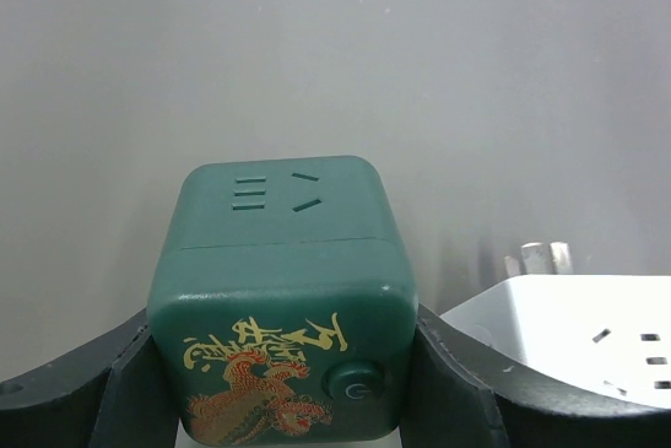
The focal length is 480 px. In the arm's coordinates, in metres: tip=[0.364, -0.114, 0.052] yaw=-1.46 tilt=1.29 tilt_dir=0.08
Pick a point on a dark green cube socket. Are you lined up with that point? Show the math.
Dark green cube socket: at (286, 300)
Spot straight below the gripper: (287, 300)
Error right in the picture ≈ -0.006 m
Error up in the picture ≈ -0.015 m
Picture right, in the arm's axes = (cos(yaw), sin(yaw)) = (cos(-1.46), sin(-1.46)) = (0.111, -0.994)
Picture up, in the arm's axes = (-sin(yaw), cos(yaw)) = (0.994, 0.111)
Move = error right × picture right + error up × picture up = -0.006 × (0.111, -0.994) + (-0.015) × (0.994, 0.111) = (-0.016, 0.004) m
Goal = tip + move = (0.364, -0.114) + (-0.016, 0.004) = (0.348, -0.110) m
Length of the move = √((-0.016)² + 0.004²) = 0.016 m
Lined up (within 0.02 m)? 0.016 < 0.02, so yes
